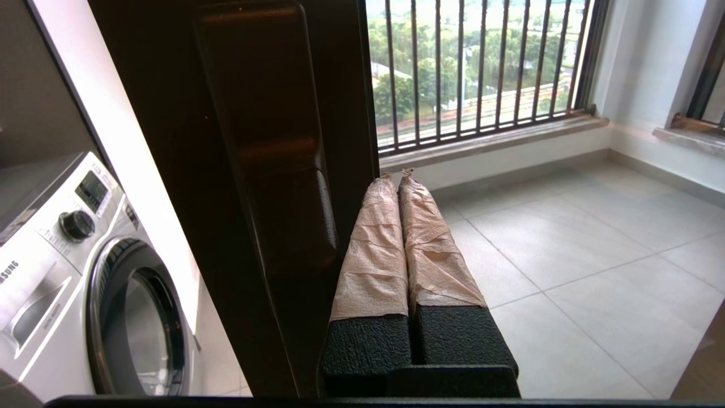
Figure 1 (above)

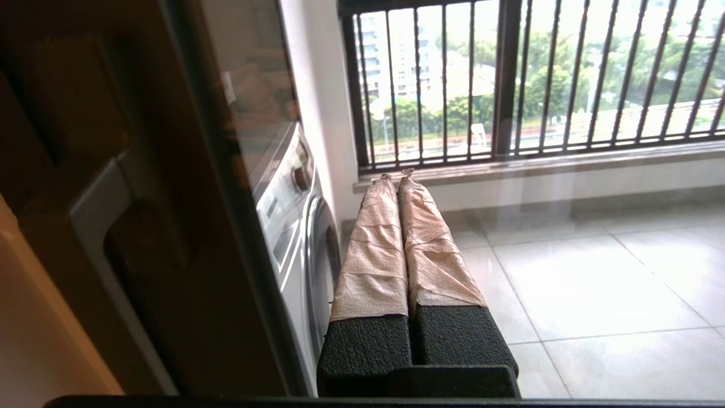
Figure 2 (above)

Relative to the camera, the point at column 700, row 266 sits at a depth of 5.4 feet.
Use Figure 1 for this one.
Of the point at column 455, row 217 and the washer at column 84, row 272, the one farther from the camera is the point at column 455, row 217.
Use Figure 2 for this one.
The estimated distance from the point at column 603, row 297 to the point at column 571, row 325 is 0.8 feet.
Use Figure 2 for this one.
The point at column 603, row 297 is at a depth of 5.1 feet.
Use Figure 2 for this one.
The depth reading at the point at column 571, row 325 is 4.7 feet.
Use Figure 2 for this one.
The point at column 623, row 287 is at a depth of 5.2 feet.
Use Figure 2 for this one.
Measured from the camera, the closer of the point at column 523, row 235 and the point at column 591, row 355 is the point at column 591, row 355.
